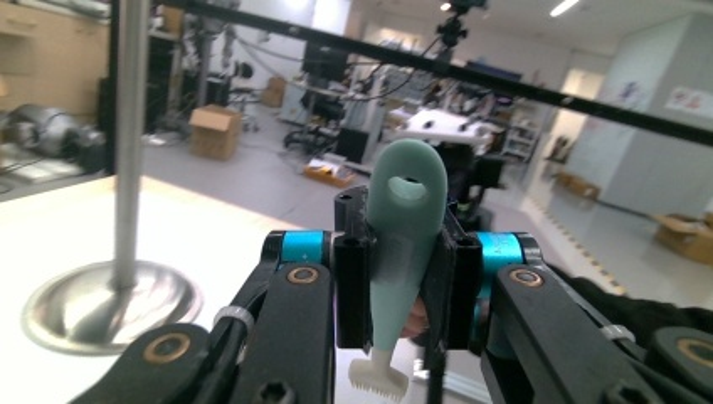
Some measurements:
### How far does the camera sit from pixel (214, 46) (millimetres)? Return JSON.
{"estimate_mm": 3392}

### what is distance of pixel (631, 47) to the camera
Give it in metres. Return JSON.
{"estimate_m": 4.365}

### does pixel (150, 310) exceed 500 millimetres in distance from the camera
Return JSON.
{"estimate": false}

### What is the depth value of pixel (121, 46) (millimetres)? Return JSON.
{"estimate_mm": 283}

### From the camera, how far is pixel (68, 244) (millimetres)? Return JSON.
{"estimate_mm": 423}

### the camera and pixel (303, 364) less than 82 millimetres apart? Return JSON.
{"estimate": true}

